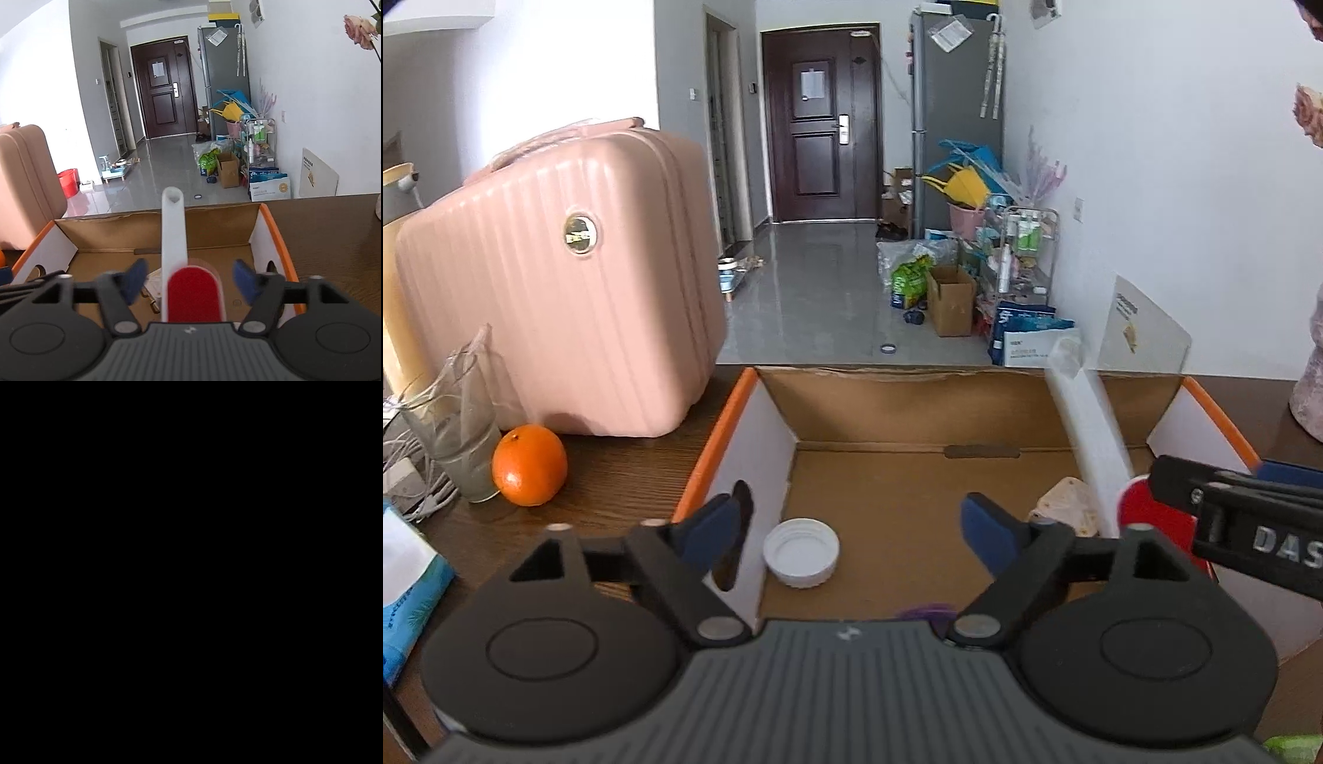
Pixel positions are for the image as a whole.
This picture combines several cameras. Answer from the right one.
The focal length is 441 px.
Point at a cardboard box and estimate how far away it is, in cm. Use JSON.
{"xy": [912, 406], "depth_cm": 29.7}
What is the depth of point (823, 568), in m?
0.219
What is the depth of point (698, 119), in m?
2.504
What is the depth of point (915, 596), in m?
0.221
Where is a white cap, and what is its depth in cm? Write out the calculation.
Location: (802, 553)
Endpoints: (762, 553), (840, 553)
Span in pixels = 840 - 762 = 78 px
Real span ≈ 4.3 cm
Depth = focal length × real span / span in pixels = 441 × 4.3 / 78 = 24.3 cm
